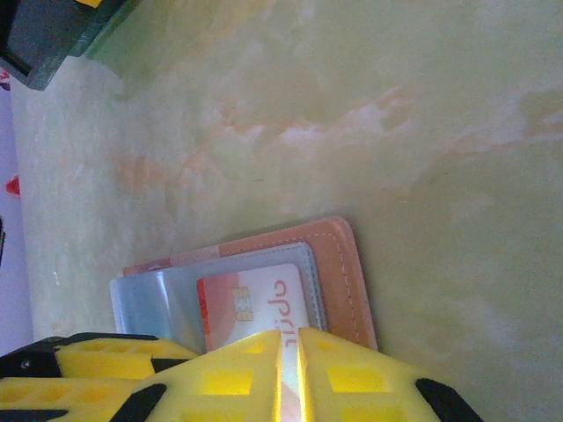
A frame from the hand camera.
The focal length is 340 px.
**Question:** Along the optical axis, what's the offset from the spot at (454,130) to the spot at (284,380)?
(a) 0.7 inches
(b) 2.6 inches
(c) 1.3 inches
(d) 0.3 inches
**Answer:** (c)

